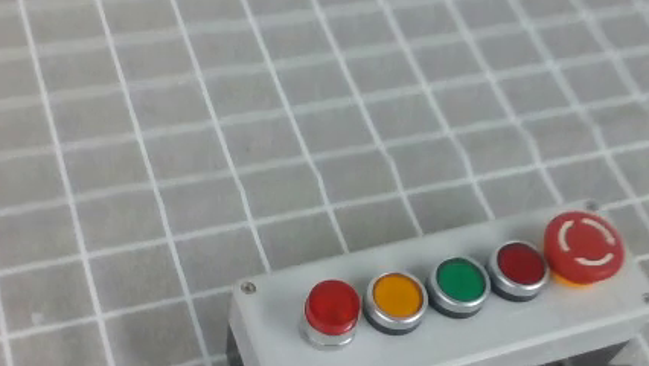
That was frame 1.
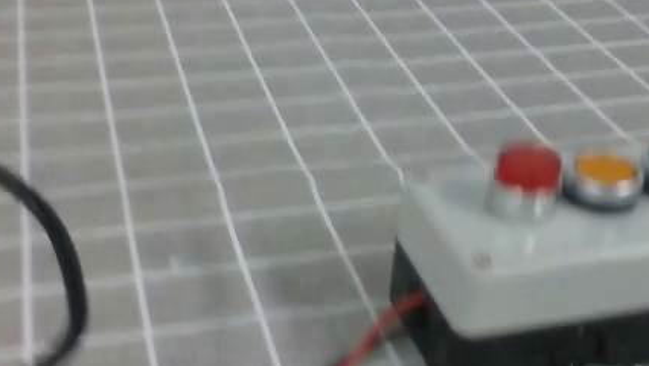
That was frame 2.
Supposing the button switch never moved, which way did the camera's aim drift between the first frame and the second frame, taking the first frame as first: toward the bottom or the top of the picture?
the bottom

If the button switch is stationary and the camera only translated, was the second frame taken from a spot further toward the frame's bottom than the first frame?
yes

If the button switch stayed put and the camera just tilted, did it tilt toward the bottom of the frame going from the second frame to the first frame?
no

